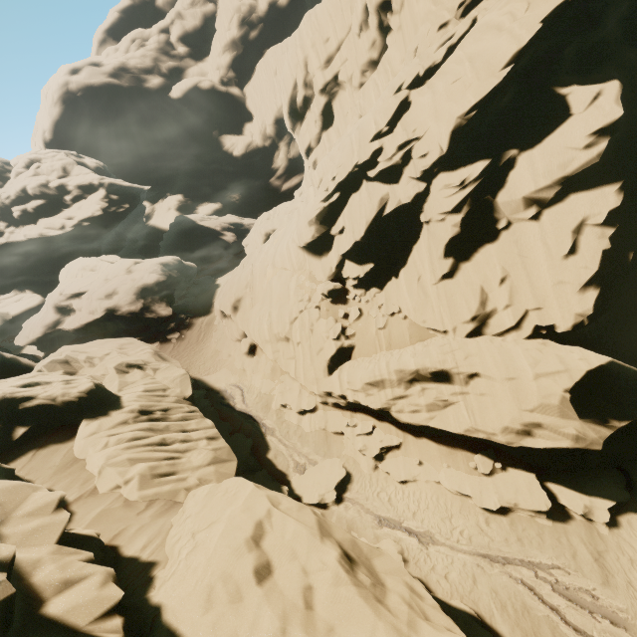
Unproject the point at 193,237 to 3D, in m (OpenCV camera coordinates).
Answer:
(-21.79, -14.15, 55.56)

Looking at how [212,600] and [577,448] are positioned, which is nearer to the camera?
[212,600]

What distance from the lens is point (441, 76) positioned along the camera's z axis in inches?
583

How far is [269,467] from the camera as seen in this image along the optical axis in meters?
16.4

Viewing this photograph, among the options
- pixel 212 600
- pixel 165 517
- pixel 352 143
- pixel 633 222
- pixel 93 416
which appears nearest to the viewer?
pixel 212 600

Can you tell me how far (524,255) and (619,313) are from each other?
4.29 metres

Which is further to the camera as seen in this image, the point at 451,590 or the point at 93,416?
the point at 93,416

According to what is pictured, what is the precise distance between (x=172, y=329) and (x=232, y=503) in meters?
25.5

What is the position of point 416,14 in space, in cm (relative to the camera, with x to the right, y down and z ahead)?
(630, -1953, 2045)

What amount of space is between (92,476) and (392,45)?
3274 cm

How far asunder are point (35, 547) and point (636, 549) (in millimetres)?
17914

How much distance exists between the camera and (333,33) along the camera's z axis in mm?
30141

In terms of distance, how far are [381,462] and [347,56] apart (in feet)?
112

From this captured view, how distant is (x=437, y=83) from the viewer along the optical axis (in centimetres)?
1466

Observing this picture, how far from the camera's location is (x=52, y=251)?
165 ft

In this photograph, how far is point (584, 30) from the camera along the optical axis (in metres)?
11.1

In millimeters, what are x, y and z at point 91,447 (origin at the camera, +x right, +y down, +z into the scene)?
(-8976, 5087, 12570)

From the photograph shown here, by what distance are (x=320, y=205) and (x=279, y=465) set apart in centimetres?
1548

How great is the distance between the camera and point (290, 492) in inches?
586

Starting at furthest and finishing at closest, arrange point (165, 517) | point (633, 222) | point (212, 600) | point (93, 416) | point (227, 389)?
point (227, 389) > point (93, 416) > point (633, 222) > point (165, 517) > point (212, 600)

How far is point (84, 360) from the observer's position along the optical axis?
18.5m

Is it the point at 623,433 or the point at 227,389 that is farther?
the point at 227,389

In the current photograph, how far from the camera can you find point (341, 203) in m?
20.3
